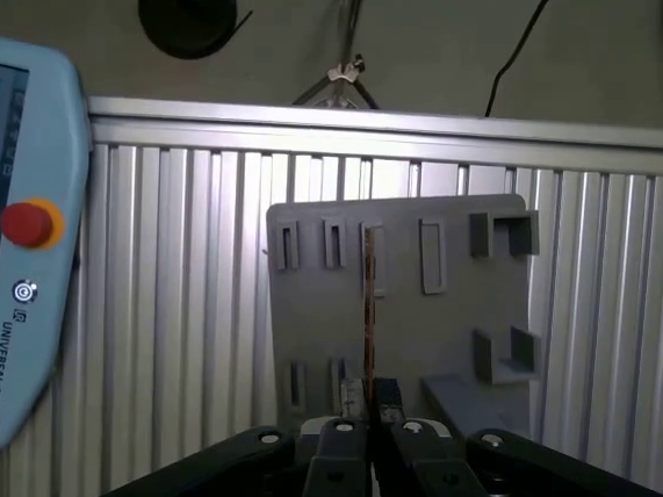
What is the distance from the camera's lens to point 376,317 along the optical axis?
14.25 inches

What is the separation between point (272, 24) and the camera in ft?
3.702

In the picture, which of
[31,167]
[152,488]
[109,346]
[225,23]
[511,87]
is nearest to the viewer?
[152,488]

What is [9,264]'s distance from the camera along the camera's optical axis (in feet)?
1.052

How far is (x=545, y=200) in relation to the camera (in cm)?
37.5

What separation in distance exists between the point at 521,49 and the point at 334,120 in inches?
40.07

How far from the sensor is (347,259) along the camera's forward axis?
35.8cm

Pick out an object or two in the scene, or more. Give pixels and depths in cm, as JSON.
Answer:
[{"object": "red button", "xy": [28, 222], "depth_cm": 30.4}, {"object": "pale blue teach pendant", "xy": [4, 260], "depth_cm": 32.0}, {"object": "grey plastic tray", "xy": [445, 307], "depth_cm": 36.5}, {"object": "ribbed aluminium table", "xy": [166, 271], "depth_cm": 36.1}]

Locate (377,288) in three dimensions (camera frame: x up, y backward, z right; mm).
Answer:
(-31, -357, 36)

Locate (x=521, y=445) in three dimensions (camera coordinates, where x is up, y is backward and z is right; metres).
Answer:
(-0.046, -0.106, 0.044)

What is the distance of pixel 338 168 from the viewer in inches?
14.35

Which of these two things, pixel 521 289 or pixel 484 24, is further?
pixel 484 24

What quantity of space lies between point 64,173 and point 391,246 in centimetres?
24.4

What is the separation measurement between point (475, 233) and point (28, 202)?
327 mm

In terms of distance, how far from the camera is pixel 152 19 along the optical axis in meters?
1.081

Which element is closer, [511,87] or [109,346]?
[109,346]

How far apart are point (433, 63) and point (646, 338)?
0.939m

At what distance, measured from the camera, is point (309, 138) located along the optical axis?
0.362m
